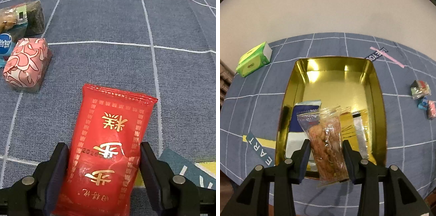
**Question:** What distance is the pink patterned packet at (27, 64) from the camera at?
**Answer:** 13.3 centimeters

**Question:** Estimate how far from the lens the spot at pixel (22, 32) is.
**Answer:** 15.9 centimeters

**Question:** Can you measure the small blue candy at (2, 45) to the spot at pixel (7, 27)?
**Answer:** 2.0 centimeters

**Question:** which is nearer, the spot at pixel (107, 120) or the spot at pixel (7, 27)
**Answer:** the spot at pixel (107, 120)

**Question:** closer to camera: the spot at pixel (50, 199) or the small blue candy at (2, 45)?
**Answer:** the spot at pixel (50, 199)

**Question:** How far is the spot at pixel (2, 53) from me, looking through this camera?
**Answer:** 15.1 centimeters

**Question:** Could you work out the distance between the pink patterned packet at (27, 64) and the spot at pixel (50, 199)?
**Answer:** 11.0 centimeters

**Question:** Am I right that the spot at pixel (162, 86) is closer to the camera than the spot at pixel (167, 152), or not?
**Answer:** no

